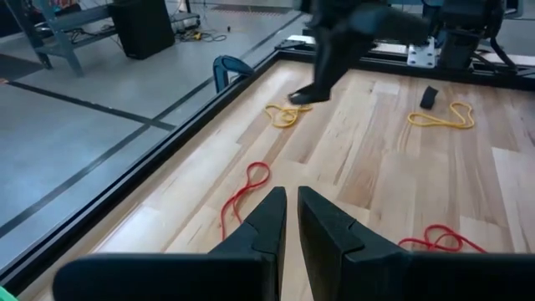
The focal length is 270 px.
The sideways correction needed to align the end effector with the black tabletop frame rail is 24 centimetres left.
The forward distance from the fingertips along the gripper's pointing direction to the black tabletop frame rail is 10 centimetres.
